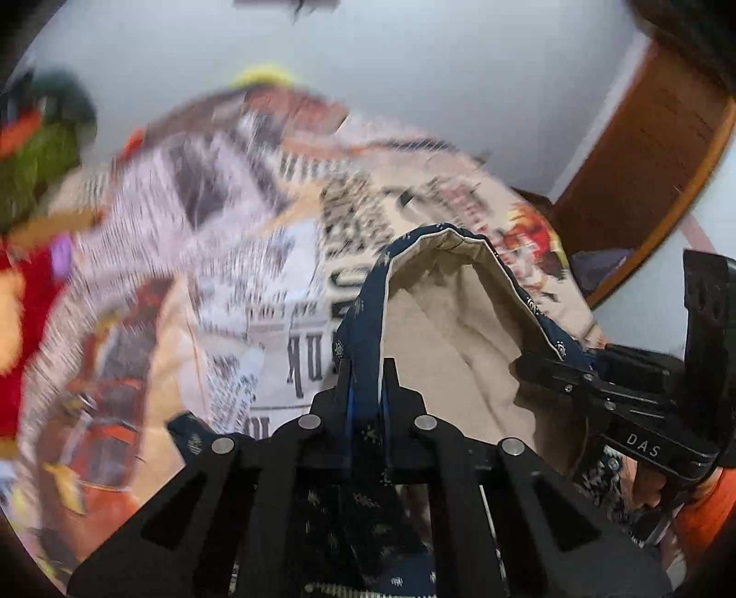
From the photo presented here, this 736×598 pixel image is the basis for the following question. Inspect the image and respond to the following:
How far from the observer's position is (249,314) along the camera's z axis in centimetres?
23.3

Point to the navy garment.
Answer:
[368, 318]

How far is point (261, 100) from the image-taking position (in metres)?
0.406

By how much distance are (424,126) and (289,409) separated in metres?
1.471

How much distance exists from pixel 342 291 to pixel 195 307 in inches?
5.50

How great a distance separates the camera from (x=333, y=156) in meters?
0.429

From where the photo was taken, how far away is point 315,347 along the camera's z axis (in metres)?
0.241

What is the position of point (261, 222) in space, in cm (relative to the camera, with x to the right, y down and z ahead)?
(-13.9, -9.6, 34.0)

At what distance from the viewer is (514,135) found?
4.467 feet

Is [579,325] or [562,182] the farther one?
[562,182]

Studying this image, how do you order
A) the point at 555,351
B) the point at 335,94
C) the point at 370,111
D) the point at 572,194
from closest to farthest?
1. the point at 555,351
2. the point at 335,94
3. the point at 370,111
4. the point at 572,194

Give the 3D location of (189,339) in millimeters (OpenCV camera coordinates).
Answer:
(-167, 40, 223)

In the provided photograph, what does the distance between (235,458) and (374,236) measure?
258 mm

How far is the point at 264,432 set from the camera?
214 millimetres

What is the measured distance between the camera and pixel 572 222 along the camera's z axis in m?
1.670

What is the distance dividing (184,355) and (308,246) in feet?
0.540

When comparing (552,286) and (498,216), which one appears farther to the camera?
(498,216)

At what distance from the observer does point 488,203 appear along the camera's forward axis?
43.3 cm
